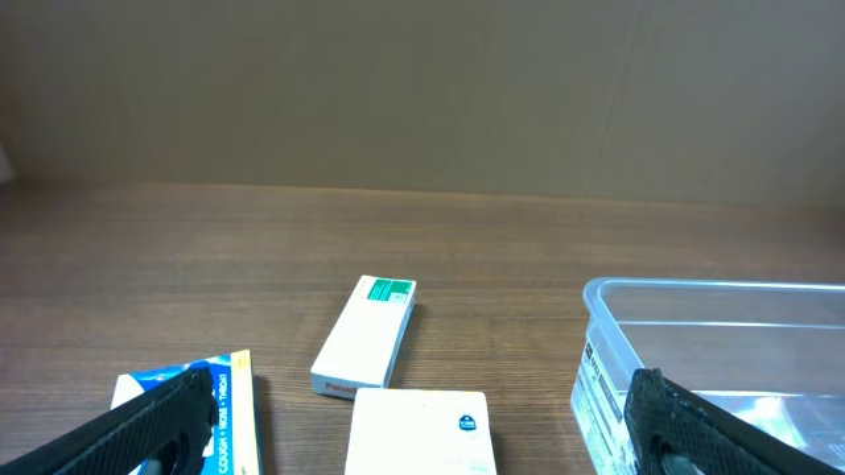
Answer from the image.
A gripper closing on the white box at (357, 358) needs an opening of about 52 mm.
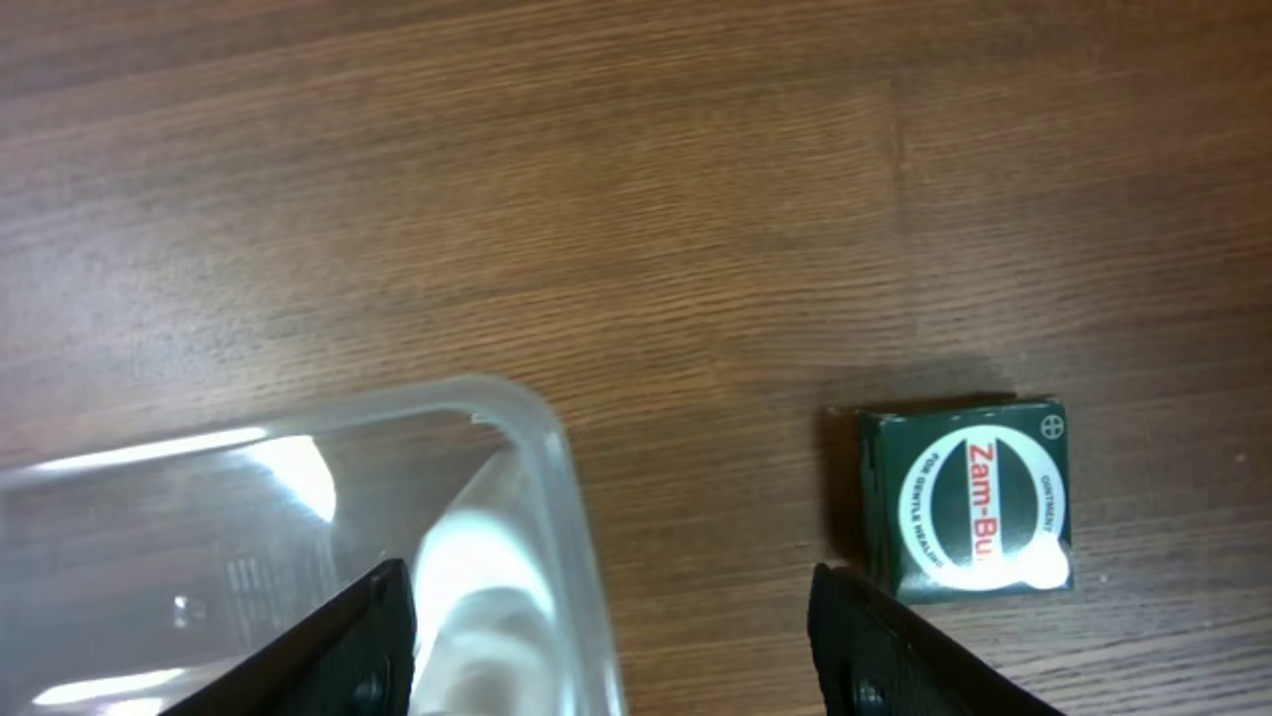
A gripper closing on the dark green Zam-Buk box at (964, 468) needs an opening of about 64 mm.
